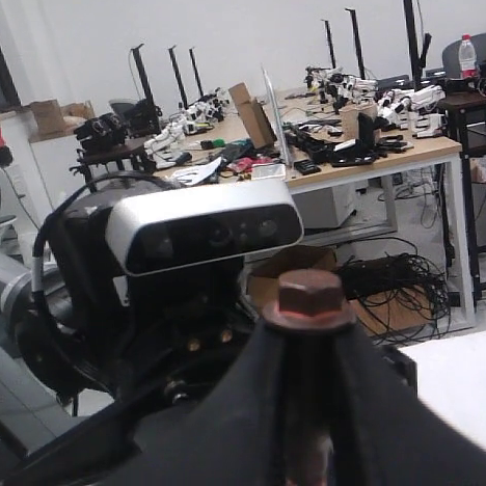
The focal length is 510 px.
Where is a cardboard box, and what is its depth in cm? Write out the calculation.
Location: (48, 114)
Edge pixels: (43, 102), (53, 132)
Apparent size = √((53 − 43)² + (132 − 102)²) = 32 px
Real size ≈ 22.7 cm
Distance = focal length × real size ÷ apparent size = 510 × 22.7 ÷ 32 = 361.8 cm
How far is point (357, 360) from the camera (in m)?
0.095
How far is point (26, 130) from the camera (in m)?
3.747
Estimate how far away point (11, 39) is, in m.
4.020
